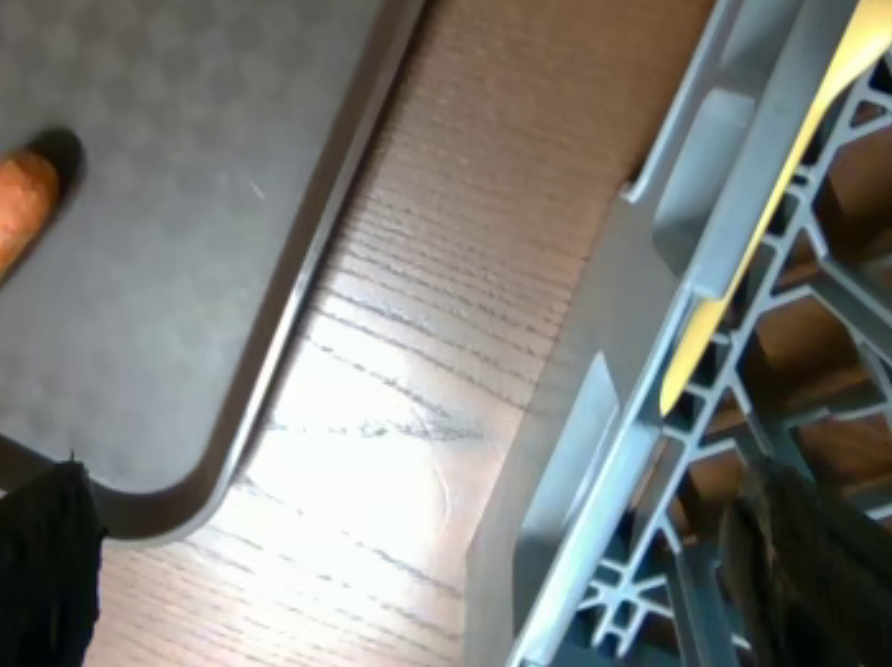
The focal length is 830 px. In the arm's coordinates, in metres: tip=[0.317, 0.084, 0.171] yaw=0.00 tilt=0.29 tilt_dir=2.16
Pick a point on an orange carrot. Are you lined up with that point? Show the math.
Orange carrot: pixel (8, 202)
Spot straight below the gripper: (496, 234)
Offset right in the image ~ -0.159 m
Offset up in the image ~ 0.009 m
Image right, in the arm's axes = (cos(yaw), sin(yaw)) = (cos(0.00), sin(0.00)) = (1.000, 0.000)
Image up, in the arm's axes = (-sin(yaw), cos(yaw)) = (0.000, 1.000)
Move = offset right * image right + offset up * image up = -0.159 * (1.000, 0.000) + 0.009 * (0.000, 1.000) = (-0.159, 0.009) m
Goal = tip + move = (0.317, 0.084) + (-0.159, 0.009) = (0.158, 0.093) m
Distance to move = sqrt((-0.159)**2 + 0.009**2) = 0.159 m
Lined up (within 0.02 m)? 0.159 >= 0.02, so no
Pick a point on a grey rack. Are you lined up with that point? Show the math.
Grey rack: pixel (643, 576)
Spot straight below the gripper: (496, 234)
Offset right in the image ~ 0.053 m
Offset up in the image ~ -0.110 m
Image right, in the arm's axes = (cos(yaw), sin(yaw)) = (cos(0.00), sin(0.00)) = (1.000, 0.000)
Image up, in the arm's axes = (-sin(yaw), cos(yaw)) = (0.000, 1.000)
Move = offset right * image right + offset up * image up = 0.053 * (1.000, 0.000) + (-0.110) * (0.000, 1.000) = (0.053, -0.110) m
Goal = tip + move = (0.317, 0.084) + (0.053, -0.110) = (0.370, -0.026) m
Distance to move = sqrt(0.053**2 + (-0.110)**2) = 0.122 m
Lined up (within 0.02 m)? 0.122 >= 0.02, so no
